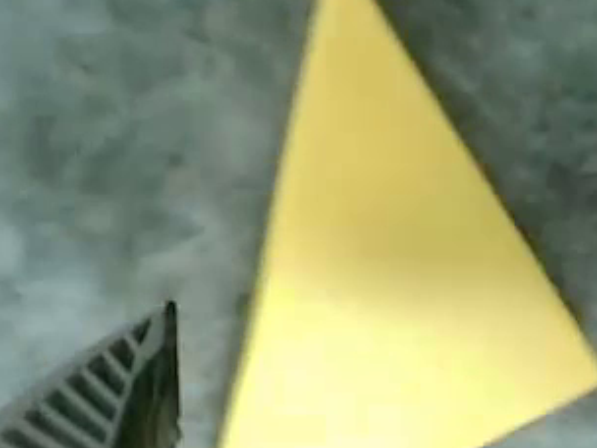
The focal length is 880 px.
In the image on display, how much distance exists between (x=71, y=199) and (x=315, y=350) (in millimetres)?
42

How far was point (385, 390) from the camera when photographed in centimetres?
13.5

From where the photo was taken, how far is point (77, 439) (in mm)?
94

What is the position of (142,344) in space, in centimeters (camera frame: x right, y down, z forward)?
(-1.9, 1.5, 11.1)

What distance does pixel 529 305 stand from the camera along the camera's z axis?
13.3 cm

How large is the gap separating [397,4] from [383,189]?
25mm

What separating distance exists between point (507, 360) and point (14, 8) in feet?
0.287

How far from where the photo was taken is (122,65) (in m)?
0.121

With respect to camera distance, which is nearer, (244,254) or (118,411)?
(118,411)

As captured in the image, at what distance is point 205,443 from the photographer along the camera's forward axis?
0.465 feet

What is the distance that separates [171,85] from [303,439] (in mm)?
57

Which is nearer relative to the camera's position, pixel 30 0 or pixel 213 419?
pixel 30 0

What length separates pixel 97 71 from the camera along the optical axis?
0.121m

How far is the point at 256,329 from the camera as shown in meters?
0.131

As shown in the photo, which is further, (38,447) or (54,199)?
(54,199)

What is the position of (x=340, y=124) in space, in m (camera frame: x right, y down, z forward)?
(0.006, -0.014, 0.121)

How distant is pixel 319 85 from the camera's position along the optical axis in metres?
0.120

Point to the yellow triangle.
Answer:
(391, 301)
